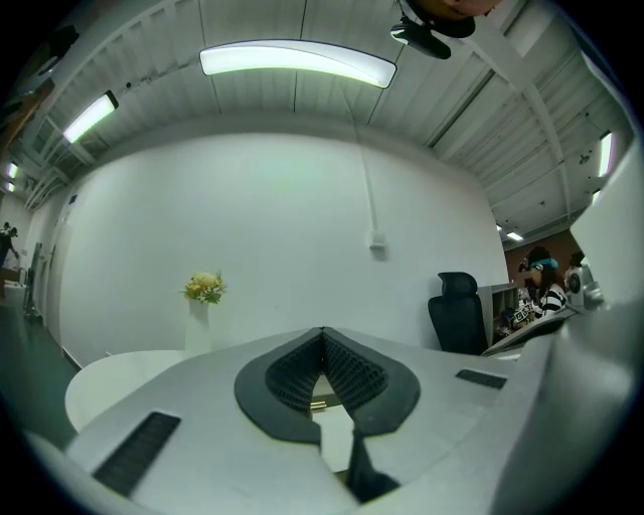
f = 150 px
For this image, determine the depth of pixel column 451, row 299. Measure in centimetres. 64.8
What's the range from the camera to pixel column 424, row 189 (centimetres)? 102.6
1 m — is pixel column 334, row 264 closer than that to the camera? yep
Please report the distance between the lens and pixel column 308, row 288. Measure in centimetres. 69.2
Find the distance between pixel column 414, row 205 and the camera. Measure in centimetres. 94.8
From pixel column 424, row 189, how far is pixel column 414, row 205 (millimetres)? 259
